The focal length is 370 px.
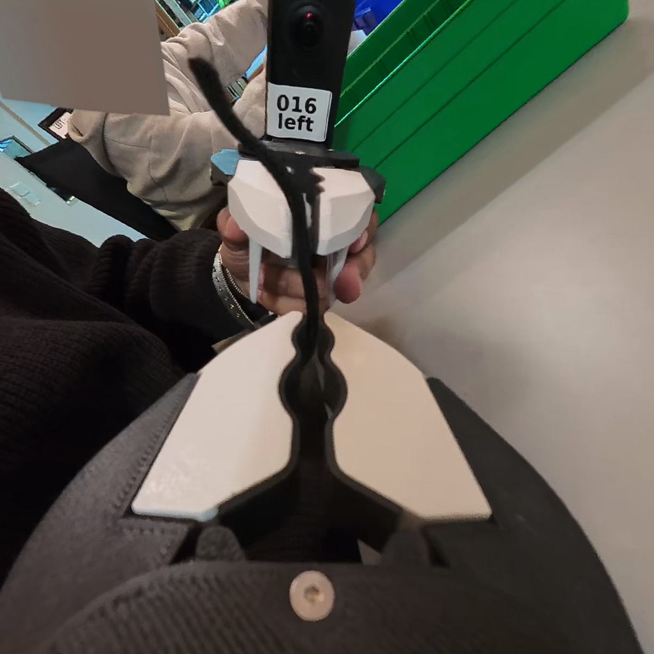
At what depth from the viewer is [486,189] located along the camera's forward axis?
30.7cm

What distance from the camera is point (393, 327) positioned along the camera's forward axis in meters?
0.275

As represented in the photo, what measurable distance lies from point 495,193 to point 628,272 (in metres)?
0.130

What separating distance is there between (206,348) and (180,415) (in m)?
0.318

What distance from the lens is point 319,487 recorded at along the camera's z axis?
0.764ft

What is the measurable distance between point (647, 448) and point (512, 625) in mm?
139

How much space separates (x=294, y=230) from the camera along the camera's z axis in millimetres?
127

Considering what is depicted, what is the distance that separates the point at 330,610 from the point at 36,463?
0.597 feet

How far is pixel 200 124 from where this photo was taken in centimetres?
88.1

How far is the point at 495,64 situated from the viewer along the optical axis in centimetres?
31.4

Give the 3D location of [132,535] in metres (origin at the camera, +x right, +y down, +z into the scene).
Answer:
(-0.032, 0.034, 0.059)

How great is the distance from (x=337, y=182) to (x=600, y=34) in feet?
1.043

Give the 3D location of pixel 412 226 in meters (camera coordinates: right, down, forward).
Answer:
(0.075, -0.089, 0.341)

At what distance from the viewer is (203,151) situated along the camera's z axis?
0.912 m

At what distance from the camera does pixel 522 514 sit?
0.066 meters

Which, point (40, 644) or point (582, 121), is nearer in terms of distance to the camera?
point (40, 644)

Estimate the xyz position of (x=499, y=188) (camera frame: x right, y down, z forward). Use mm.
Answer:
(132, -106, 298)

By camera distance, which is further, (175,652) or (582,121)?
(582,121)

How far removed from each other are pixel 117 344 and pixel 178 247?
0.453ft

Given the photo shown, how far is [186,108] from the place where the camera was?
38.72 inches
